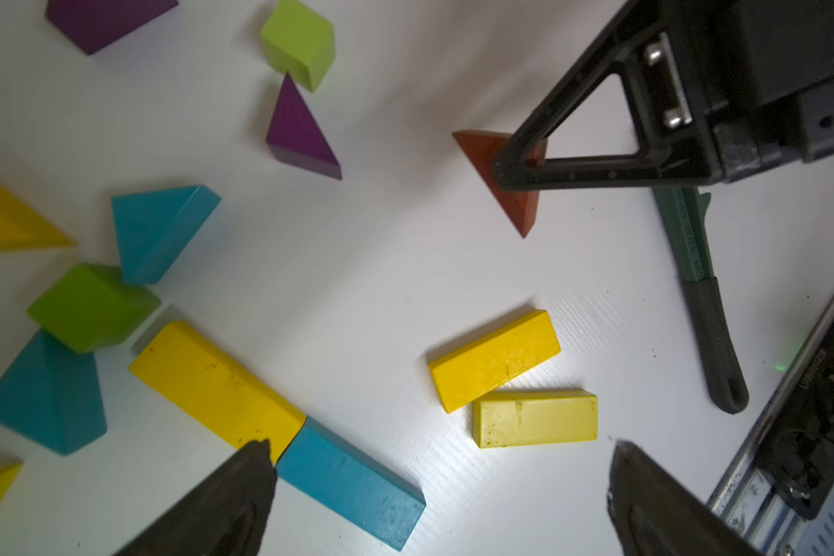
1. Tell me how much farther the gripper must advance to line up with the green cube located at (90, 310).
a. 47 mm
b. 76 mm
b
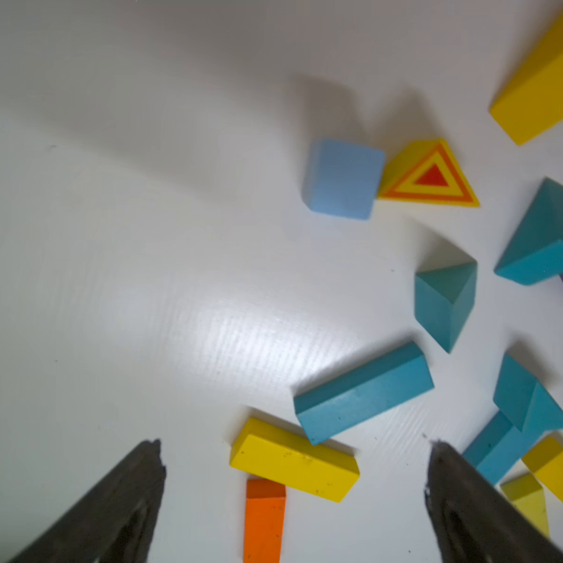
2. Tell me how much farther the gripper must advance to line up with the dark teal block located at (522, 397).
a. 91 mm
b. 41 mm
a
